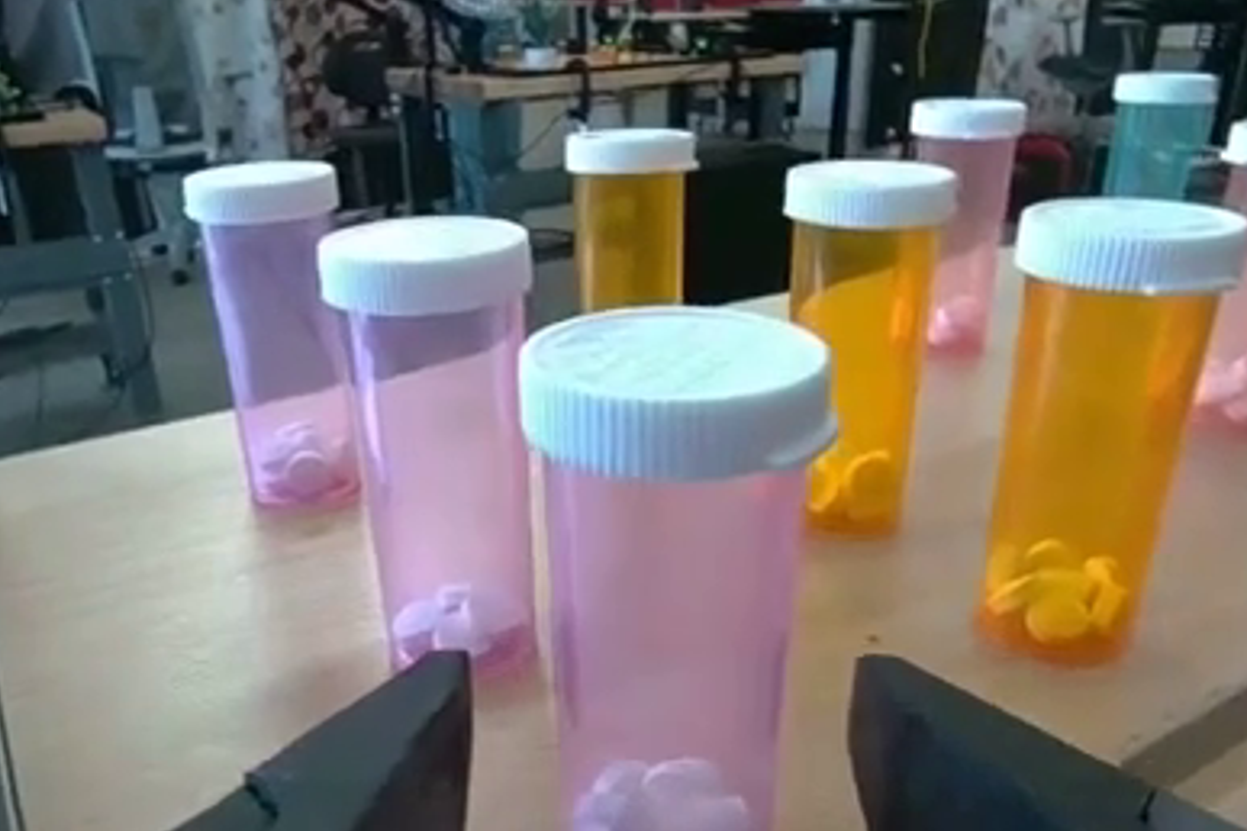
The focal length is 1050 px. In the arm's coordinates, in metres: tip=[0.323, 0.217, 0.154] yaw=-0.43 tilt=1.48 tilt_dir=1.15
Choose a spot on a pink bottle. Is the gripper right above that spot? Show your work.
Pink bottle: at (671, 626)
Going straight down, the gripper lands at: (682, 706)
Gap right in the image ≈ -0.002 m
Gap up in the image ≈ -0.008 m (measured in the arm's xy plane; from this camera angle, the point appears above the landing spot)
Image right, in the arm's axes = (cos(yaw), sin(yaw)) = (cos(-0.43), sin(-0.43)) = (0.909, -0.417)
Image up, in the arm's axes = (-sin(yaw), cos(yaw)) = (0.417, 0.909)
Move = gap right × image right + gap up × image up = -0.002 × (0.909, -0.417) + (-0.008) × (0.417, 0.909) = (-0.005, -0.006) m
Goal = tip + move = (0.323, 0.217) + (-0.005, -0.006) = (0.318, 0.211) m
Length of the move = √((-0.005)² + (-0.006)²) = 0.008 m
Lined up (within 0.02 m)? 0.008 < 0.02, so yes
